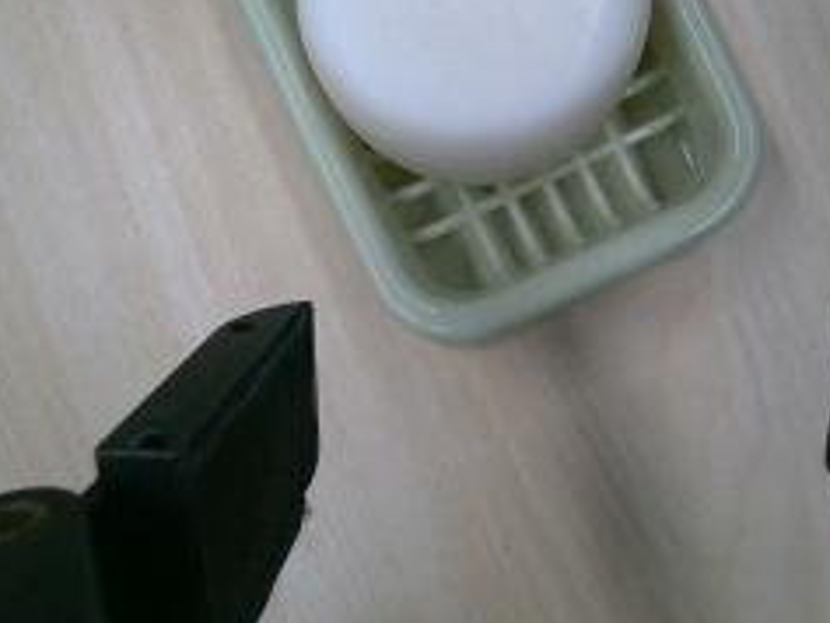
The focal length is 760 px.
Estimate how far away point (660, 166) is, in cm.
16.9
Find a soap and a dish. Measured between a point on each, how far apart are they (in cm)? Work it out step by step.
Soap: pixel (471, 15), depth ≈ 13.2 cm
Dish: pixel (705, 173), depth ≈ 15.6 cm
Gap in the image plane ≈ 5.3 cm
Depth gap = 15.6 − 13.2 = 2.4 cm
Distance = √(gap in the image plane² + depth gap²) = √(5.3² + 2.4²) = 5.8 cm
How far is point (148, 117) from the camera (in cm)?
18.6
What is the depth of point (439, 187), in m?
0.168
